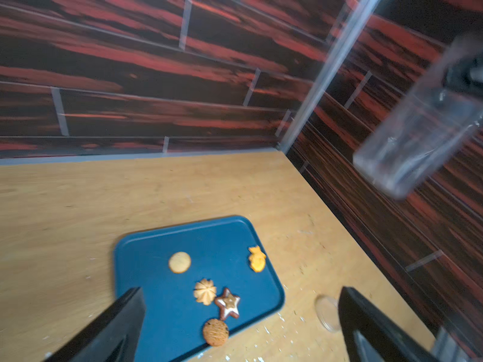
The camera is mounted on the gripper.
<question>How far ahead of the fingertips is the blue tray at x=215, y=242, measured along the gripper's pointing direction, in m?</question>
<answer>0.296m more.</answer>
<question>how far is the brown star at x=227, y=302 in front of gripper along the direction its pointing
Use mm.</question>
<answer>182mm.</answer>
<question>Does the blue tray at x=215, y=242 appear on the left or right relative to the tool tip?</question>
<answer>That's left.</answer>
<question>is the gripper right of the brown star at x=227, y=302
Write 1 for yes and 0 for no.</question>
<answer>1</answer>
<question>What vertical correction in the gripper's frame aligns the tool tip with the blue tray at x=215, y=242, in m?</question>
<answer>You'd move 0.236m down.</answer>
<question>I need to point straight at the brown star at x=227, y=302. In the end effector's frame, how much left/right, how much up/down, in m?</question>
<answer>Move 0.019m to the left and 0.269m down.</answer>
